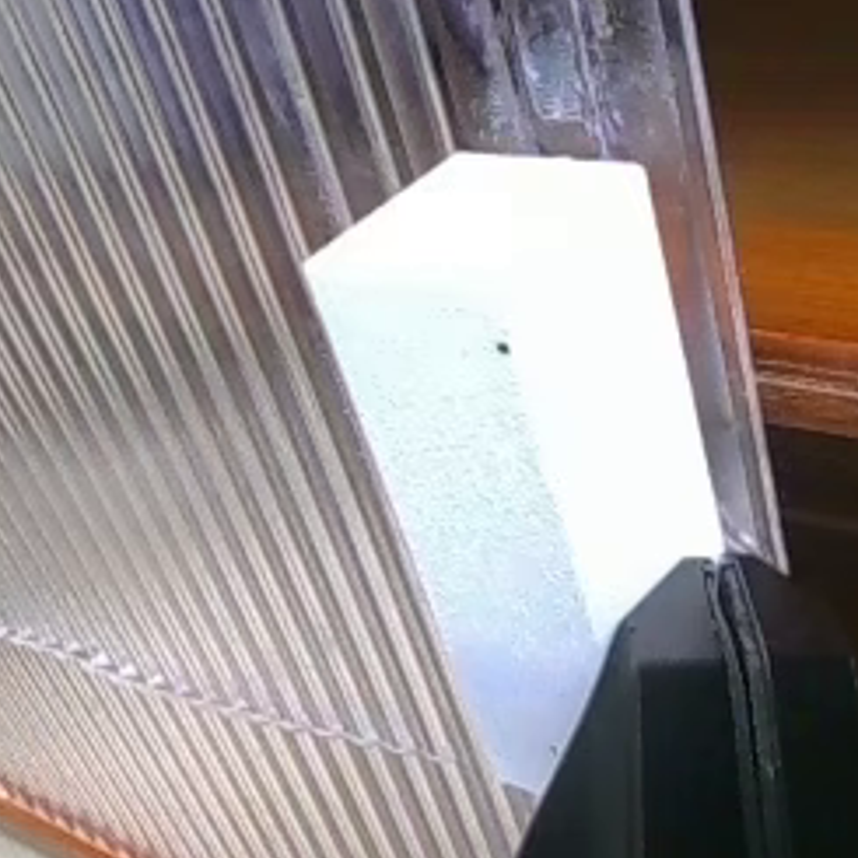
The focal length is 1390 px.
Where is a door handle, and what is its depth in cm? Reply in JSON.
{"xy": [520, 404], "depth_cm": 9.4}
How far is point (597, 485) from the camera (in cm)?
10.0
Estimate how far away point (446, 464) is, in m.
0.102
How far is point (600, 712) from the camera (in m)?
0.090
